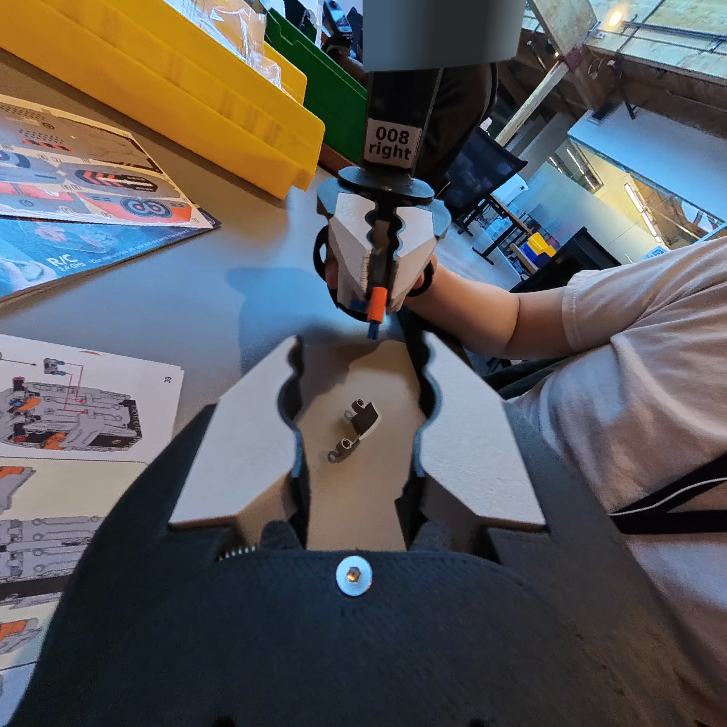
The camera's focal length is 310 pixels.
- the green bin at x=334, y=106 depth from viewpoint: 22.5 inches.
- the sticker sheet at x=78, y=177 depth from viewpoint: 8.6 inches.
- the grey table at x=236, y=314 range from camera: 9.1 inches.
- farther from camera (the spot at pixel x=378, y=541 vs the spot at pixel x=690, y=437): The spot at pixel x=690, y=437.
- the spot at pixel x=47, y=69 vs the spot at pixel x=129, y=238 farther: The spot at pixel x=47, y=69.
